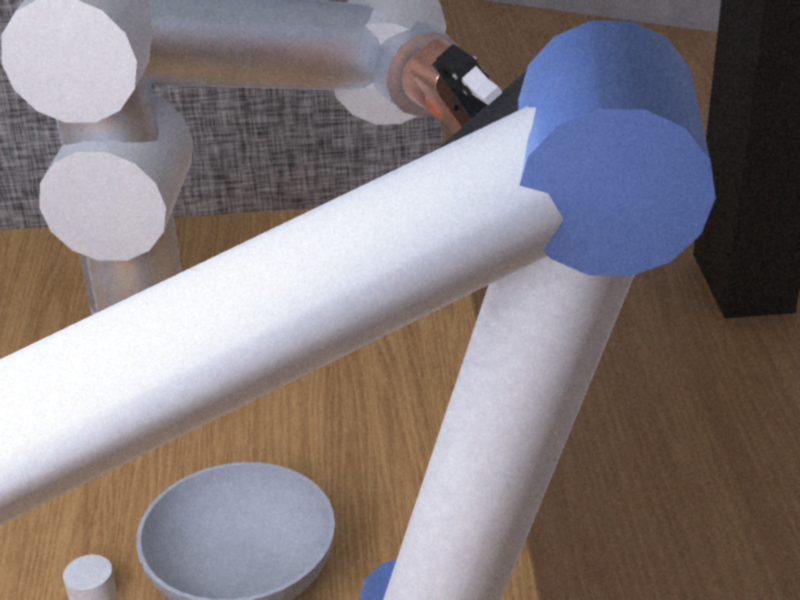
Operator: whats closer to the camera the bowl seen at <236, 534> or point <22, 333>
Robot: the bowl seen at <236, 534>
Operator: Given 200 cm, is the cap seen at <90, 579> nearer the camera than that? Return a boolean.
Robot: true
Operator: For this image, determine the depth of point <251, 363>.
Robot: 49.7 cm
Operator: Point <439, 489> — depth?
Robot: 62.5 cm
